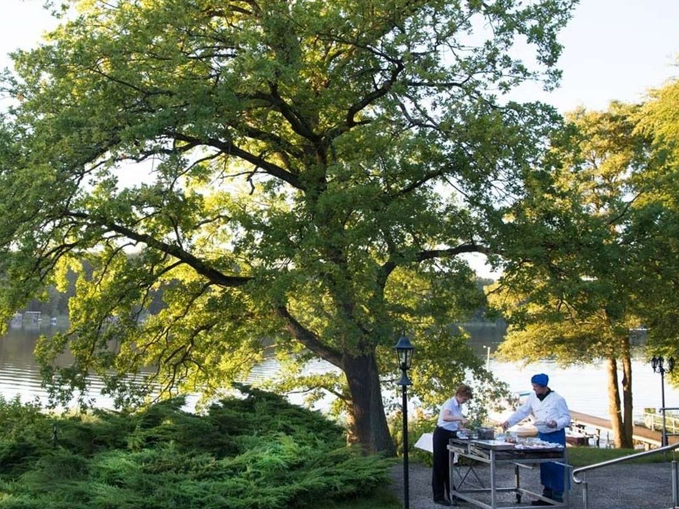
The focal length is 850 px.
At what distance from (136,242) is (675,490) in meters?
11.8

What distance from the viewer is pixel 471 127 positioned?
13942 millimetres

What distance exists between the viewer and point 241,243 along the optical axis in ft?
53.2

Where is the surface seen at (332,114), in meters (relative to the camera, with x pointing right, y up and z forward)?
(-0.14, 2.80, 16.97)

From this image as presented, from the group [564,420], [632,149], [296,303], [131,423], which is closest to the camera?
[564,420]

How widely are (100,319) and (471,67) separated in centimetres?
863

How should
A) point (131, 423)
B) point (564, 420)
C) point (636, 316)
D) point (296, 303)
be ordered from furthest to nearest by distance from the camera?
point (636, 316), point (296, 303), point (131, 423), point (564, 420)

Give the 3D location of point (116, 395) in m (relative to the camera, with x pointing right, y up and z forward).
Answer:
(-4.49, -2.85, 17.30)

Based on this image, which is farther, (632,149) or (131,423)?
(632,149)

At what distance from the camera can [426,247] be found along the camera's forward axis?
56.6 ft

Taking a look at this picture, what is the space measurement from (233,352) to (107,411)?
17.2ft

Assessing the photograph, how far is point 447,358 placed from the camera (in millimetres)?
17838

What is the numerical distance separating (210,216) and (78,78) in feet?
14.2

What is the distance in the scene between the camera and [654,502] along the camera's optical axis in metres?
12.9

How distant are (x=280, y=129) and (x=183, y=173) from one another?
3593 millimetres

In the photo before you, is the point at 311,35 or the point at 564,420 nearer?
the point at 564,420

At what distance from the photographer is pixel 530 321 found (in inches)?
597

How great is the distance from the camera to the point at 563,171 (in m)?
21.1

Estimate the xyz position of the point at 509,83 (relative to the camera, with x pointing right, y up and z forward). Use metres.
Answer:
(3.04, 3.06, 15.09)

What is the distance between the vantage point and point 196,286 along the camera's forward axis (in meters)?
18.6

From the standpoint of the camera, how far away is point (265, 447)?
13.1 m

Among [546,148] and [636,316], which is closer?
[546,148]

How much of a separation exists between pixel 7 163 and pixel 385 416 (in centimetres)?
997
